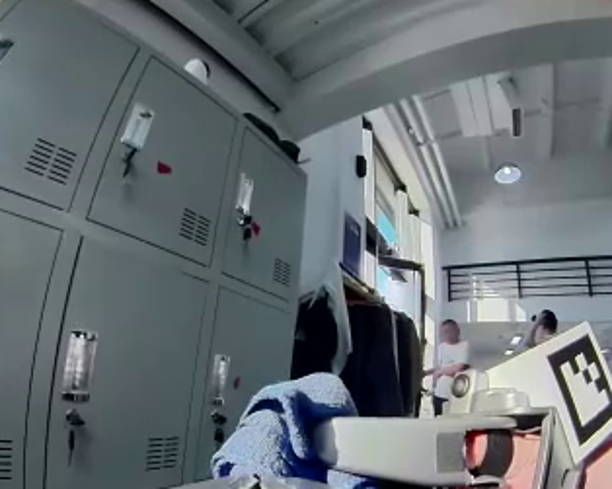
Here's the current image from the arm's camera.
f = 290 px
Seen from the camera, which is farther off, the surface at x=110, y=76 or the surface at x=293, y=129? The surface at x=293, y=129.
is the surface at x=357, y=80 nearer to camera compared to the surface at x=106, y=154 No.
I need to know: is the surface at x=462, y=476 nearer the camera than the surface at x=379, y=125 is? Yes.
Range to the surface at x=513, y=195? Around 6.3 m.
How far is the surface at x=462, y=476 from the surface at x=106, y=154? Around 0.6 m.
